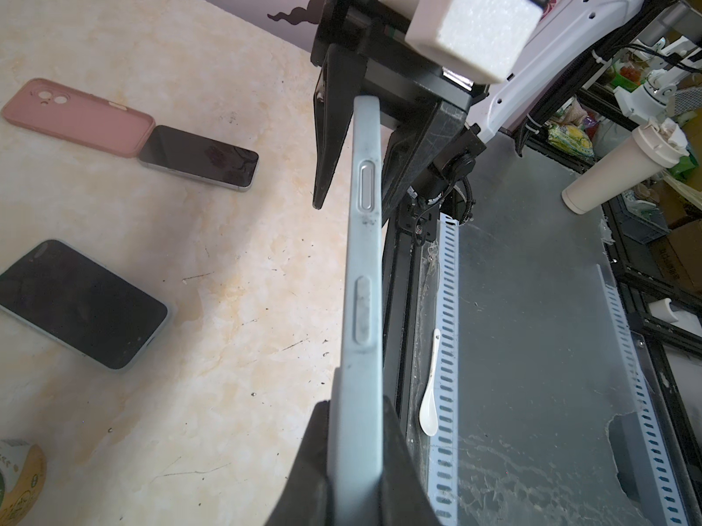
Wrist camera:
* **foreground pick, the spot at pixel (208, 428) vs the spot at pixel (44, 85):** spot at pixel (208, 428)
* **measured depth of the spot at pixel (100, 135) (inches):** 15
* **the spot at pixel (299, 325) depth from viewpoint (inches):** 14
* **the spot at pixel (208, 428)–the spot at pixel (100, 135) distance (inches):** 15
